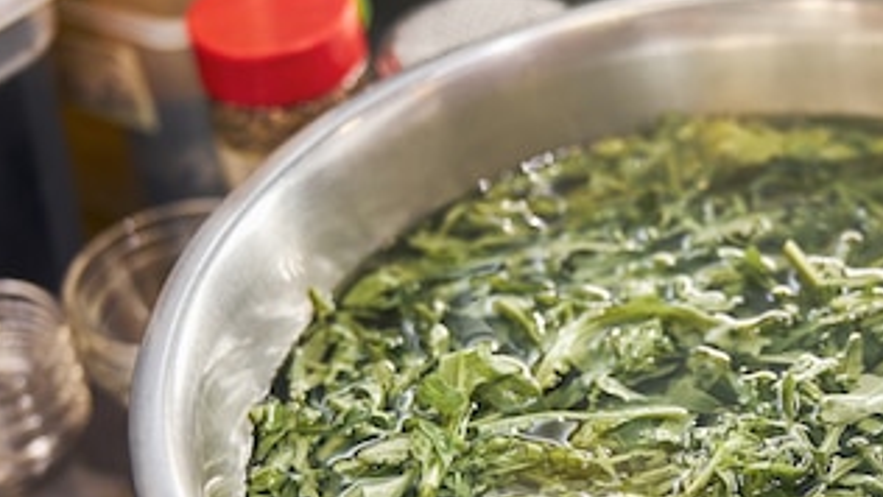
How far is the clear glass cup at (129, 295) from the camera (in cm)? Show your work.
Edges: (214, 197), (119, 404)
Physical size ≈ 8.0 cm
Apparent size = √((214 - 119)² + (404 - 197)²) = 228 px
Focal length ≈ 2100 px
Depth = focal length · physical size / apparent size = 2100 · 8.0 / 228 = 73.7 cm
